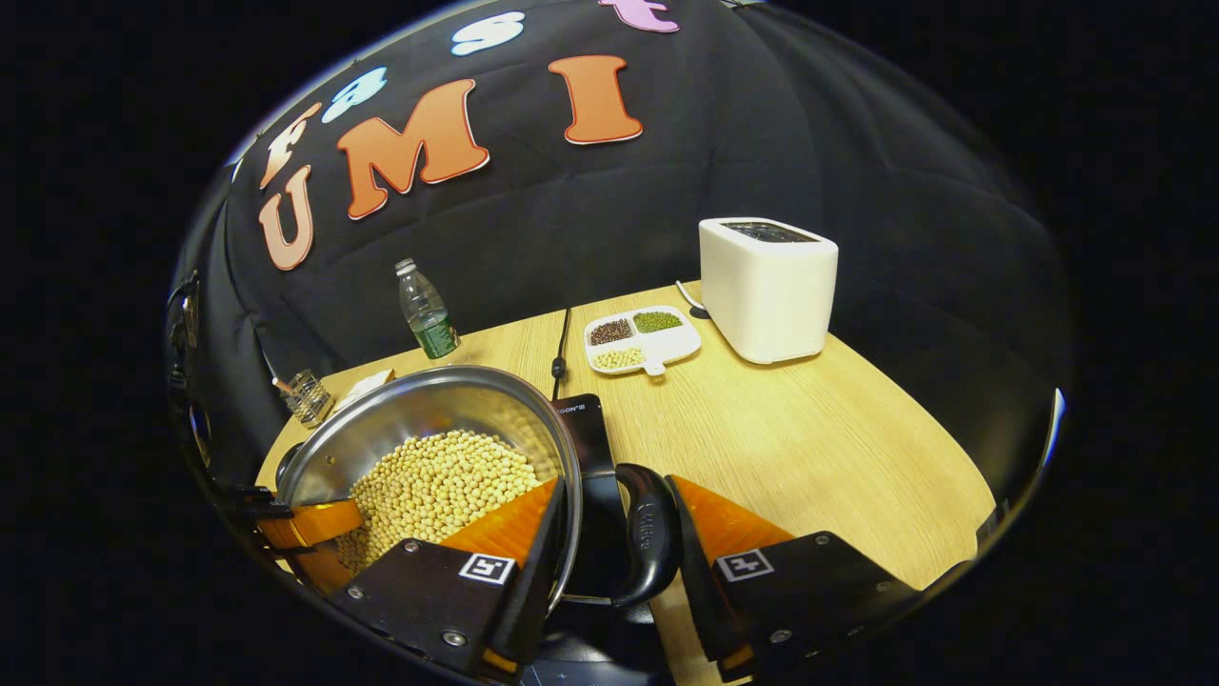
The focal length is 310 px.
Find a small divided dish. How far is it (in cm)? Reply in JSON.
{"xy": [670, 344], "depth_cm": 39.8}
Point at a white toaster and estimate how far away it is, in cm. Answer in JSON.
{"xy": [768, 263], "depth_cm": 26.7}
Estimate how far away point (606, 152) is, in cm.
46.9
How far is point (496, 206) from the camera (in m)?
0.516
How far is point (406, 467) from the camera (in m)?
0.217
